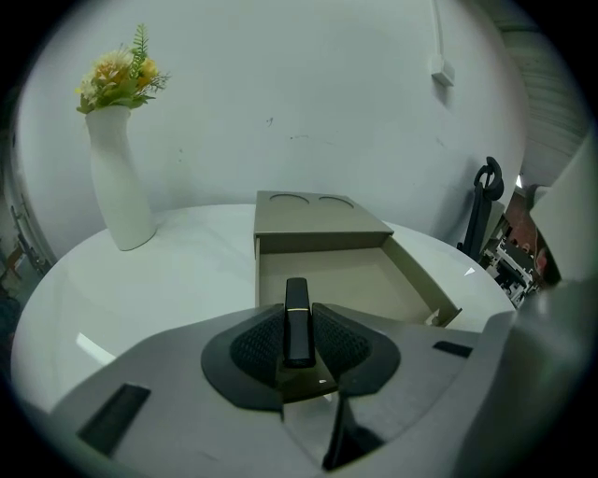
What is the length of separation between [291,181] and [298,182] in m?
0.021

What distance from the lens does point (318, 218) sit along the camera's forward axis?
233mm

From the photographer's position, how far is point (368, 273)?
20.4 cm

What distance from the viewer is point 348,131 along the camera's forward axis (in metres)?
0.313

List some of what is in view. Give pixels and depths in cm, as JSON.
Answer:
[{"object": "open tan cardboard box", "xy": [336, 281], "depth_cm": 18.6}, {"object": "box lid", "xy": [313, 214], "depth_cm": 24.6}, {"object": "slim black makeup tube", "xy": [297, 298], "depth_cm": 11.4}]

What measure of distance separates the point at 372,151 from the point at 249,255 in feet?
1.398

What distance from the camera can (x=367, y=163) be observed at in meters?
0.367

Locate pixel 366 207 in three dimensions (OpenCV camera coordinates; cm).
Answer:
(23.4, -10.2, 45.1)

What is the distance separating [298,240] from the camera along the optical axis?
204 mm

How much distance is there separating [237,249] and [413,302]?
0.284 m

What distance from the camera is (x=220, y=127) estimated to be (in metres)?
0.272

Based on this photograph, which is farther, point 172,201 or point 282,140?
point 172,201

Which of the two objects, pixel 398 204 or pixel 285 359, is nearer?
pixel 285 359

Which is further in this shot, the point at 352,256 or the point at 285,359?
the point at 352,256

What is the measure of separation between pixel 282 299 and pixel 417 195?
608mm

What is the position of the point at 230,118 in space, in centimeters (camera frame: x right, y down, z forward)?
(-16.7, -29.3, 26.4)

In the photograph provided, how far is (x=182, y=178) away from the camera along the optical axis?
32.2cm

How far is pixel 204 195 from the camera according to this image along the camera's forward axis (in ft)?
1.186
